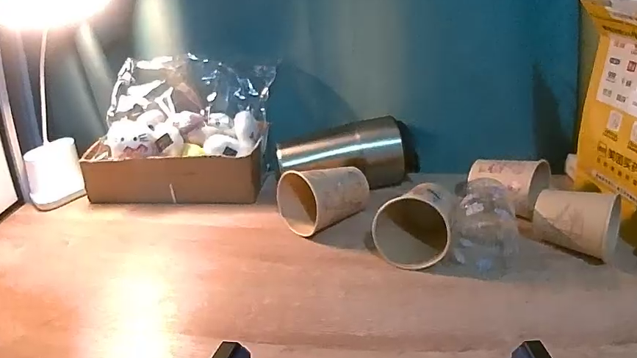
**To reach the desk lamp from the image centre, should the gripper move away from or towards the image's right edge?**
Away from.

**For someone standing in front of the camera and facing it, is the desk lamp to their left or right?**
Right.

